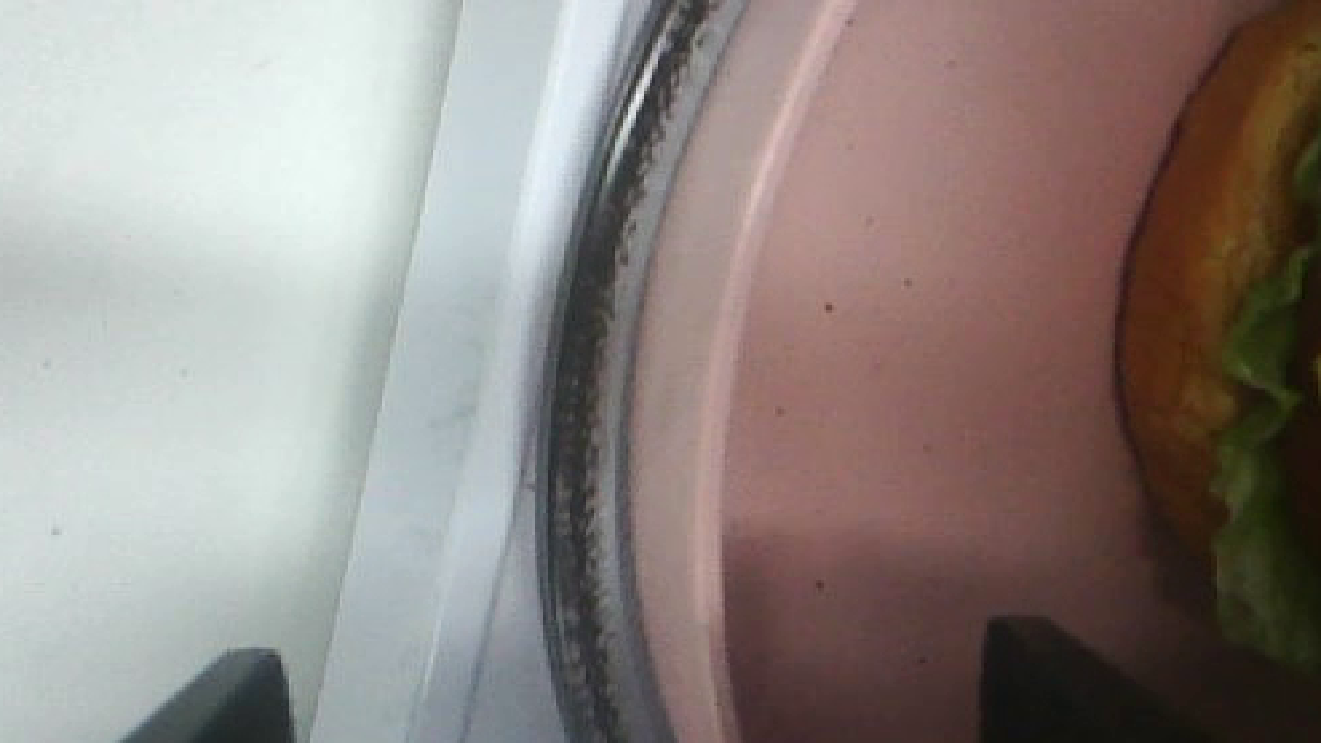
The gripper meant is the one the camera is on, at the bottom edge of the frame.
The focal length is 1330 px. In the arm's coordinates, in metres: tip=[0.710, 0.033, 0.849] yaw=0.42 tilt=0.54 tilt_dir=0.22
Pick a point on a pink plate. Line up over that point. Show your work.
Pink plate: at (915, 322)
Where the gripper would land: (418, 493)
Error right in the picture ≈ 0.067 m
Error up in the picture ≈ 0.011 m
Picture right, in the arm's axes = (cos(yaw), sin(yaw)) = (cos(0.42), sin(0.42)) = (0.913, 0.408)
Picture up, in the arm's axes = (-sin(yaw), cos(yaw)) = (-0.408, 0.913)
Move = error right × picture right + error up × picture up = 0.067 × (0.913, 0.408) + 0.011 × (-0.408, 0.913) = (0.057, 0.037) m
New position = tip + move = (0.710, 0.033) + (0.057, 0.037) = (0.767, 0.070) m
Distance to move = √(0.057² + 0.037²) = 0.068 m
Already lined up (within 0.02 m)? 0.068 ≥ 0.02, so no
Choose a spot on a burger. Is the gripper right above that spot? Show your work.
Burger: at (1306, 295)
Where the gripper would land: (418, 493)
Error right in the picture ≈ 0.101 m
Error up in the picture ≈ 0.018 m
Picture right, in the arm's axes = (cos(yaw), sin(yaw)) = (cos(0.42), sin(0.42)) = (0.913, 0.408)
Picture up, in the arm's axes = (-sin(yaw), cos(yaw)) = (-0.408, 0.913)
Move = error right × picture right + error up × picture up = 0.101 × (0.913, 0.408) + 0.018 × (-0.408, 0.913) = (0.085, 0.058) m
New position = tip + move = (0.710, 0.033) + (0.085, 0.058) = (0.795, 0.091) m
Distance to move = √(0.085² + 0.058²) = 0.103 m
Lined up (within 0.02 m)? 0.103 ≥ 0.02, so no
